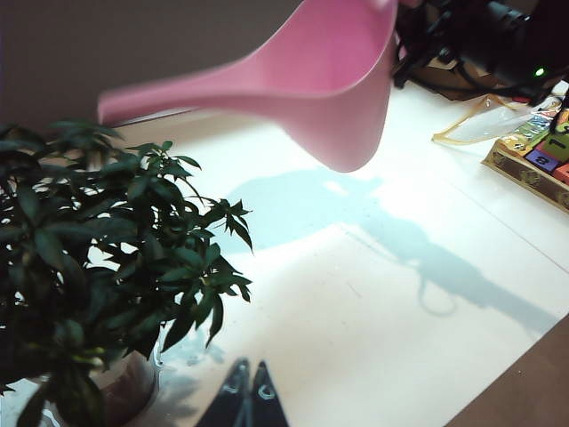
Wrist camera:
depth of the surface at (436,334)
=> approx. 54.0 centimetres
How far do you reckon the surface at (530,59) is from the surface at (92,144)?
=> approx. 36.8 centimetres
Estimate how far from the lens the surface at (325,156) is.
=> approx. 47.6 centimetres
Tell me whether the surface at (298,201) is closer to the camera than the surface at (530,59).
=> no
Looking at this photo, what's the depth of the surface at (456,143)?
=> approx. 88.3 centimetres
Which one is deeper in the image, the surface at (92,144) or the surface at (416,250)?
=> the surface at (416,250)
